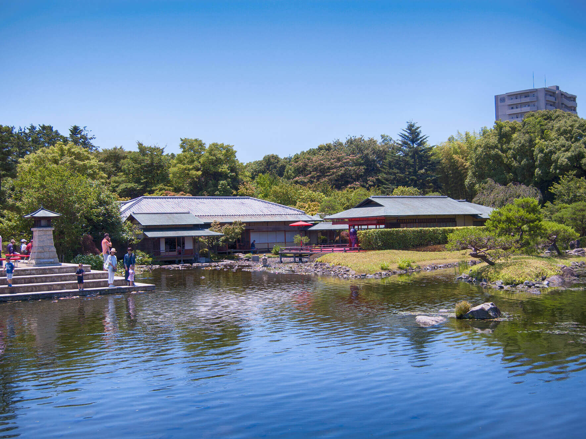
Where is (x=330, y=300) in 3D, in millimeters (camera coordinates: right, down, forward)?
(1513, 3338, 18974)

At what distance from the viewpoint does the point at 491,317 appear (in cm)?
1425

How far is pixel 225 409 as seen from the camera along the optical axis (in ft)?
25.4

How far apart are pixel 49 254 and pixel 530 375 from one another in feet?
69.5

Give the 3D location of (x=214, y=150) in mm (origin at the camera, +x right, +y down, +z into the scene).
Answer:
(-10040, -8786, 58769)

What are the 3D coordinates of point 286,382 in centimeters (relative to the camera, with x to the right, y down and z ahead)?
(-14, 319, 904)

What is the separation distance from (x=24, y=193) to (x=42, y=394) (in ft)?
83.7

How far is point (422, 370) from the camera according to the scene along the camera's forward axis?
969 centimetres

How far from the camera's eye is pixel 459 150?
64.0 m

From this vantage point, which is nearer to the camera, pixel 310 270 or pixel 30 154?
pixel 310 270

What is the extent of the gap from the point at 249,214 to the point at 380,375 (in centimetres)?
3784

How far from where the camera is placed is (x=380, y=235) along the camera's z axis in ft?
118

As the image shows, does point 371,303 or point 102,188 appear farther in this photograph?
point 102,188

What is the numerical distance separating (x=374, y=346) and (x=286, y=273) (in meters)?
19.0

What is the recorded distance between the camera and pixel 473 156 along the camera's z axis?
55689 millimetres

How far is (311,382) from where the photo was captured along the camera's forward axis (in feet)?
29.7

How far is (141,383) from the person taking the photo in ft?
29.7

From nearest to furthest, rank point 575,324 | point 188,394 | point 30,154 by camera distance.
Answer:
point 188,394, point 575,324, point 30,154

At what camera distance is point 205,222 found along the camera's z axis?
138 ft

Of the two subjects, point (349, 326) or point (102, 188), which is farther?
point (102, 188)

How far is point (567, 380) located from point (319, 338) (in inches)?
230

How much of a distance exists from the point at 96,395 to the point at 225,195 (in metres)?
50.5

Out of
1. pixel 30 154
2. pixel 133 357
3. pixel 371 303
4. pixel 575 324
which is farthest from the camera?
pixel 30 154
